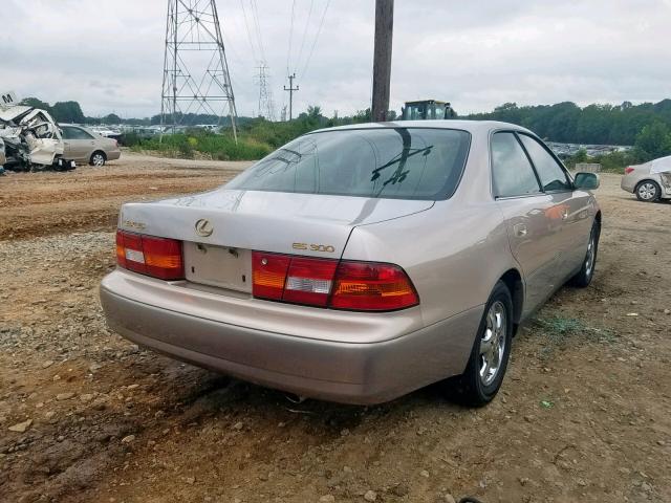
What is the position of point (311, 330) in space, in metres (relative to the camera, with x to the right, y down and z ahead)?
(-0.09, 0.30, 2.13)

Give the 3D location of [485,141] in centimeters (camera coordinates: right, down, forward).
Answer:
(86, -62, 317)

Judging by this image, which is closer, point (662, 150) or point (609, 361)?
point (609, 361)

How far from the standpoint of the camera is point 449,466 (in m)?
2.42

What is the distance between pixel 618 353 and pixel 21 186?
1267 centimetres

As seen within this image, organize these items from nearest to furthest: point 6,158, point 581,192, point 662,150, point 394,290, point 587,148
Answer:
point 394,290 → point 581,192 → point 6,158 → point 662,150 → point 587,148

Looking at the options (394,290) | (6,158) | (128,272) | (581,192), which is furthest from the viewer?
(6,158)

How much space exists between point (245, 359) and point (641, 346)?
9.74ft

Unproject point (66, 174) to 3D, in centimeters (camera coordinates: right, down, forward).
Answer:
(-749, -215, 1550)

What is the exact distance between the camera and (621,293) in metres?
5.15

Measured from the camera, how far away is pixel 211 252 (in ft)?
7.97

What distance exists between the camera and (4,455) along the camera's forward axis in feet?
7.99

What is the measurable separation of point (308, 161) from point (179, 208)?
0.94m

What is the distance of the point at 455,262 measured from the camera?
244cm

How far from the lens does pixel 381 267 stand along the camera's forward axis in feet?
6.97

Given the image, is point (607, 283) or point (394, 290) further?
point (607, 283)

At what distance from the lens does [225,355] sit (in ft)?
7.61

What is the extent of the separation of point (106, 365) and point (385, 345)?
2.05 m

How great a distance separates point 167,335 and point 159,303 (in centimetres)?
15

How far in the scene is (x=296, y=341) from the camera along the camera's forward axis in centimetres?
213

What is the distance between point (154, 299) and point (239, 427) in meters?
0.74

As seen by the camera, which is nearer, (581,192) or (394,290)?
(394,290)

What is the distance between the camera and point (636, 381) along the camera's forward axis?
331cm
